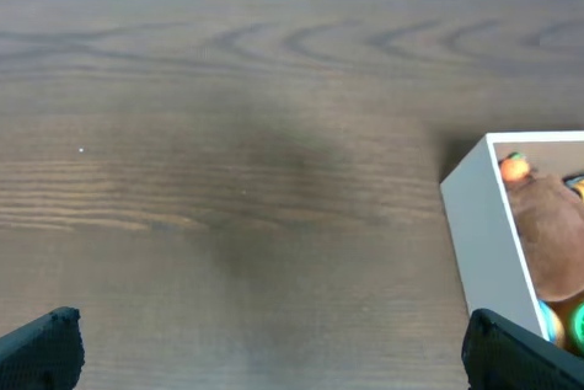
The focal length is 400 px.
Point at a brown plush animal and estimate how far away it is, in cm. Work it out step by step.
Location: (557, 224)
Endpoints: (546, 176), (578, 291)
Size in the image = sqrt((578 - 546)**2 + (291 - 176)**2) = 119 px
True size ~ 9.7 cm
Depth = focal length * true size / size in the image = 400 * 9.7 / 119 = 32.6 cm
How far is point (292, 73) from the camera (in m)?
0.49
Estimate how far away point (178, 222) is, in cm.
40.6
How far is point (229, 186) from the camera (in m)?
0.42
